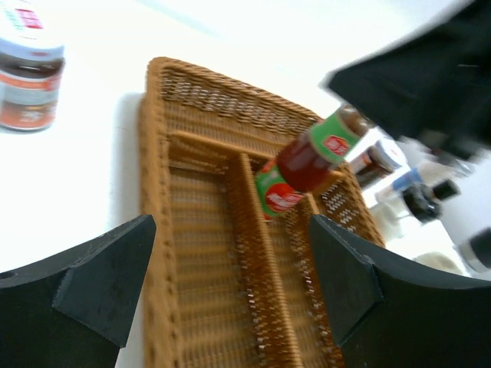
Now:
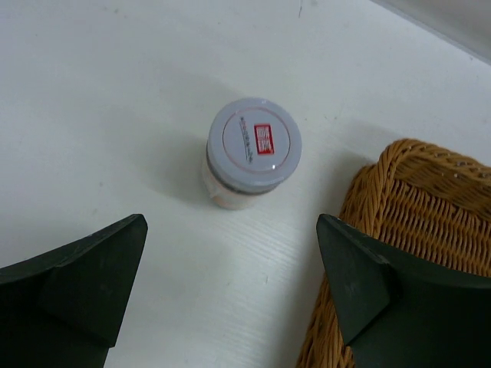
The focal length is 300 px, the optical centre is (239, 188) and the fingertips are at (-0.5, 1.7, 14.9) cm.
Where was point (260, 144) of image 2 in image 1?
[26, 21]
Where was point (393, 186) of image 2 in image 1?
[170, 107]
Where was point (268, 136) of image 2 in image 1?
[34, 18]
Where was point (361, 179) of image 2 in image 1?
[142, 111]
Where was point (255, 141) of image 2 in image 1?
[20, 18]
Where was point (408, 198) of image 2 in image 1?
[186, 115]
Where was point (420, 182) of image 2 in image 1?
[189, 99]
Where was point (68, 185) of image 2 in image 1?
out of view
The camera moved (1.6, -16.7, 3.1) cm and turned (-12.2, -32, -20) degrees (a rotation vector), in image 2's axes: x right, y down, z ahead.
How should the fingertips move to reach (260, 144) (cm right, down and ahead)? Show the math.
Match in image 1: (26, 21)
Lens distortion: small
With the camera's turn undone = (26, 21) rotated by (12.2, 32, 20) degrees = (279, -75)
Disparity in y = -75 − 144 = -219 px
Pixels from centre = -75 − 188 = -263 px
Depth = (focal length × move down − pixels from centre × move ahead) ÷ disparity = (300 × (-16.7) − (-263) × 3.1) ÷ (-219) = (-5010 − (-815.3)) ÷ (-219) = -4194.7 ÷ (-219) = 19.2 cm
Right of the camera = (x − centre x) × depth ÷ focal length = (260 − 239) × 19.2 ÷ 300 = 1.3 cm
Down from the camera = (y − centre y) × depth ÷ focal length = (144 − 188) × 19.2 ÷ 300 = -2.8 cm
Offset = (right, down, depth) − fingertips = (1.3, -2.8, 19.2) − (-0.5, 1.7, 14.9) = (1.8, -4.5, 4.3) cm
If I closed now, would that point be between the fingertips? no
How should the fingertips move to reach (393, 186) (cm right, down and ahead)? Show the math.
Match in image 1: (170, 107)
Lens distortion: small
With the camera's turn undone = (170, 107) rotated by (12.2, 32, 20) degrees = (392, 35)
Disparity in y = 35 − 186 = -151 px
Pixels from centre = 35 − 188 = -153 px
Depth = (focal length × move down − pixels from centre × move ahead) ÷ disparity = (300 × (-16.7) − (-153) × 3.1) ÷ (-151) = (-5010 − (-474.3)) ÷ (-151) = -4535.7 ÷ (-151) = 30.0 cm
Right of the camera = (x − centre x) × depth ÷ focal length = (393 − 239) × 30.0 ÷ 300 = 15.4 cm
Down from the camera = (y − centre y) × depth ÷ focal length = (186 − 188) × 30.0 ÷ 300 = -0.2 cm
Offset = (right, down, depth) − fingertips = (15.4, -0.2, 30.0) − (-0.5, 1.7, 14.9) = (15.9, -1.9, 15.1) cm
If I closed now, would that point be between the fingertips? no
